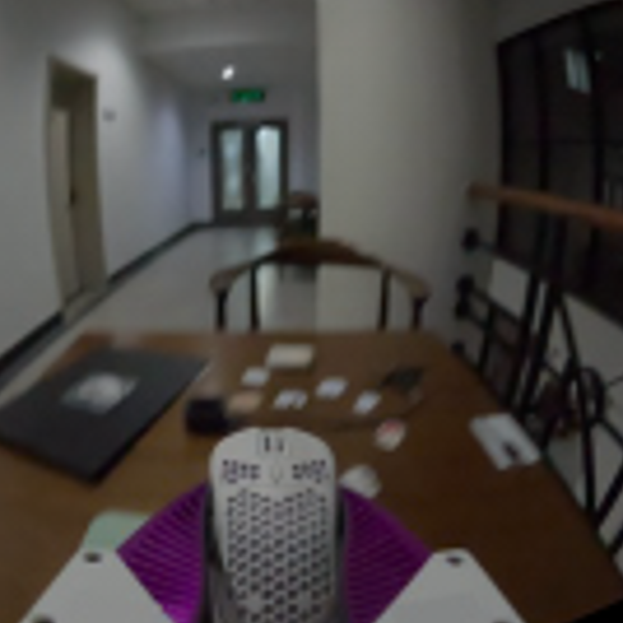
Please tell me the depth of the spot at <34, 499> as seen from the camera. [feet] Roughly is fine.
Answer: about 1 ft
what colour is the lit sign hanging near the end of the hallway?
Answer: green
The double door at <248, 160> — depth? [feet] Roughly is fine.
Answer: about 22 ft
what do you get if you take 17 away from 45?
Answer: 45 minus 17 is 28.
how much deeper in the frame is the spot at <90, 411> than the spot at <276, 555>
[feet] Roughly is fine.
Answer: about 1 ft
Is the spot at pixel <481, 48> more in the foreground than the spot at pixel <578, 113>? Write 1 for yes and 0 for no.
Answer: 1
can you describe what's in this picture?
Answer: a gripper with purple and white parts is over a brown table scattered with small items and a flat dark object, with a chair behind it and a hallway leading to a double door.
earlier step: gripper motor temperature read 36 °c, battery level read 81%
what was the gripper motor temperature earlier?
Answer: the gripper motor temperature was 36 °c.
